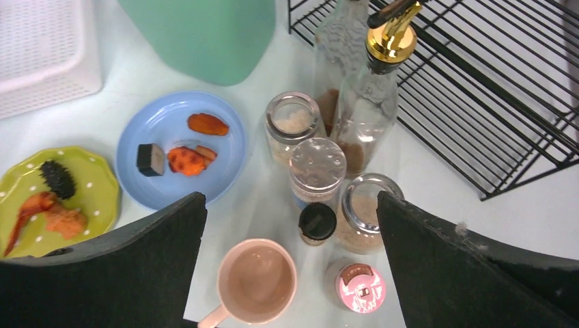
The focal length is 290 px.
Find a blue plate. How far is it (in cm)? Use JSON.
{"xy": [158, 126], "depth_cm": 47.4}
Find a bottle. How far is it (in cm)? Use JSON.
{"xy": [366, 113], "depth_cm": 26.3}
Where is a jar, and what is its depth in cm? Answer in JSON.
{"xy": [294, 124], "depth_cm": 36.5}
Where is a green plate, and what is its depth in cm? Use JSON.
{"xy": [95, 198], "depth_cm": 43.1}
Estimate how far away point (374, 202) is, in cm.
32.5
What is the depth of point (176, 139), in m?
0.468
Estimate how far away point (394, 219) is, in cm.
12.5
